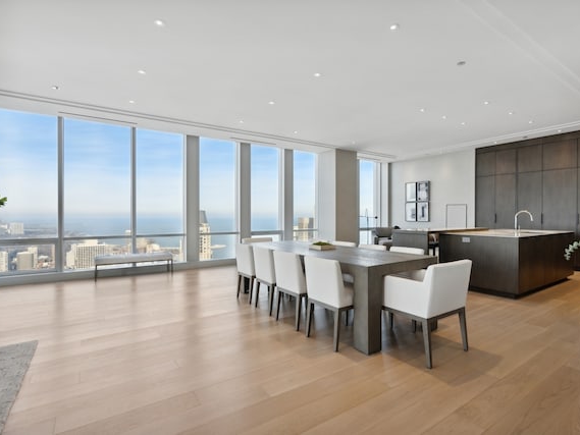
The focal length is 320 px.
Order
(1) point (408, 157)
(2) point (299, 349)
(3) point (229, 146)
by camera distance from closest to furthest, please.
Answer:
(2) point (299, 349)
(3) point (229, 146)
(1) point (408, 157)

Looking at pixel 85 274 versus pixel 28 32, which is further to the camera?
pixel 85 274

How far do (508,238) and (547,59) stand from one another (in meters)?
2.29

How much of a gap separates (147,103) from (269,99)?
1.93 m

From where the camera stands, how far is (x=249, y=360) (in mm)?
2654

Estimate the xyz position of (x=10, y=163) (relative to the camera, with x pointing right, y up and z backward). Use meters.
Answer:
(-4.81, 0.93, -5.71)

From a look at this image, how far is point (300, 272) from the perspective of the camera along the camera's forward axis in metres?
3.36

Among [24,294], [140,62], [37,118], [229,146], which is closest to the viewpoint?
[140,62]

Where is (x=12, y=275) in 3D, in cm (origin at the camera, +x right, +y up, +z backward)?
(-474, -100, -567)

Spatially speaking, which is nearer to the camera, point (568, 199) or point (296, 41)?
point (296, 41)

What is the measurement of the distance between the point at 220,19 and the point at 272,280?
2.73 m

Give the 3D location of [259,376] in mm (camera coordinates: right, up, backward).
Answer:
(-223, -1176, -2384)

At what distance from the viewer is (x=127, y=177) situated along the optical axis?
6697 millimetres

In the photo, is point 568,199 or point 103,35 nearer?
point 103,35

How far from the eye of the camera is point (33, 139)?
588 centimetres

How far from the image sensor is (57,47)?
3416 millimetres

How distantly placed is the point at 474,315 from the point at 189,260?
18.8 feet

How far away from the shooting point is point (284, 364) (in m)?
2.57

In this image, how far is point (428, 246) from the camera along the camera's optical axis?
546 centimetres

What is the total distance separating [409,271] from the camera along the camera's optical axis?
3.23 m

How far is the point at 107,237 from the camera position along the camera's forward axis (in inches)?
254

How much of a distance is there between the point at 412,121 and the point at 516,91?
1.85 metres

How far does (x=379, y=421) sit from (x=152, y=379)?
1.62 m
